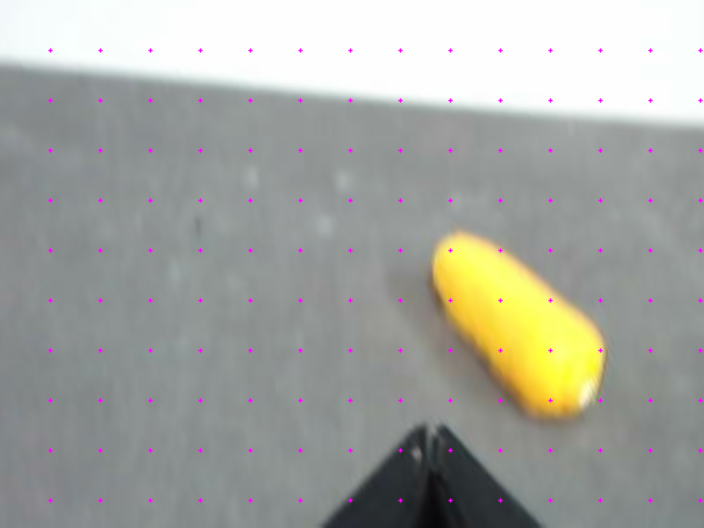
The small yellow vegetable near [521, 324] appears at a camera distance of 37 cm.
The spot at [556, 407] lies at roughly 35 cm from the camera.
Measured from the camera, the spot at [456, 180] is 60 cm away.
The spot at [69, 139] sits 60 cm from the camera.
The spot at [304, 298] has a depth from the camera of 44 cm.
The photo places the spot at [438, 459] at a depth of 12 cm.
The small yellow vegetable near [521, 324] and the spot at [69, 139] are 38 cm apart.
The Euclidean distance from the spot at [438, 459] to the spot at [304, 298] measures 32 cm.
